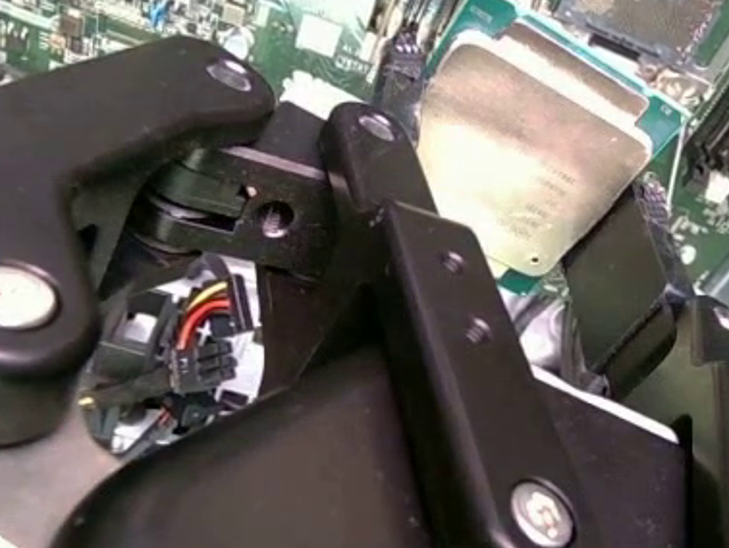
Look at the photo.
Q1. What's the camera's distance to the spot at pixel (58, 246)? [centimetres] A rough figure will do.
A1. about 7 cm

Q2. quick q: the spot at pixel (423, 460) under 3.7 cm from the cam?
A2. no

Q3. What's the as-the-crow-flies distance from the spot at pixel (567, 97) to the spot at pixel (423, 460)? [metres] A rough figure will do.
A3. about 0.09 m

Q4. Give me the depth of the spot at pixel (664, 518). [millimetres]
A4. about 82 mm

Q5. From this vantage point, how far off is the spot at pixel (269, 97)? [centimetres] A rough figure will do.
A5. about 11 cm

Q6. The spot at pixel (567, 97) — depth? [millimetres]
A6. about 136 mm

